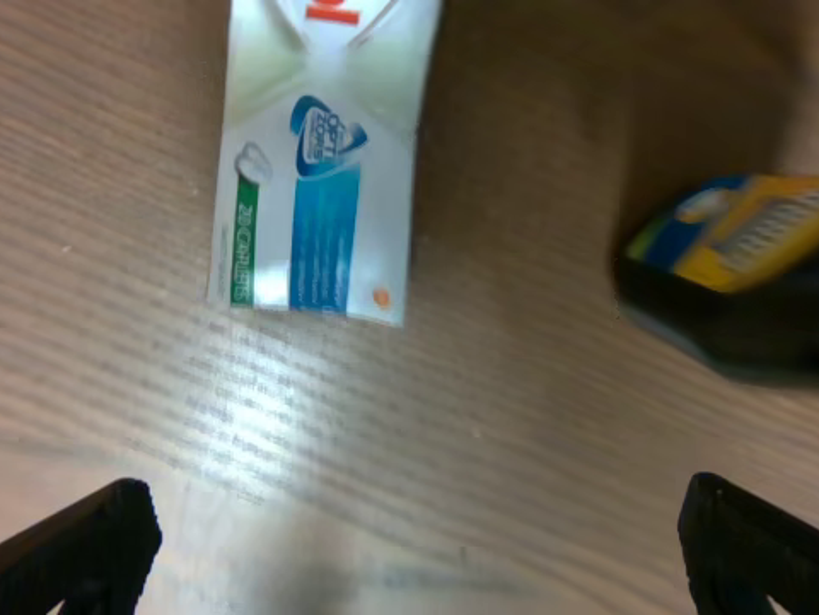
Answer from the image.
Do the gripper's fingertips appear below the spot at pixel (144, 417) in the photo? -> yes
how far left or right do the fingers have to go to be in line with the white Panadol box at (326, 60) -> left 0.7 in
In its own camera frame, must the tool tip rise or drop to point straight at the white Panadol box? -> up
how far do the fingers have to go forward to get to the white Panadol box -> about 2.5 in
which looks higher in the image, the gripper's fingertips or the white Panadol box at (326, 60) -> the white Panadol box at (326, 60)
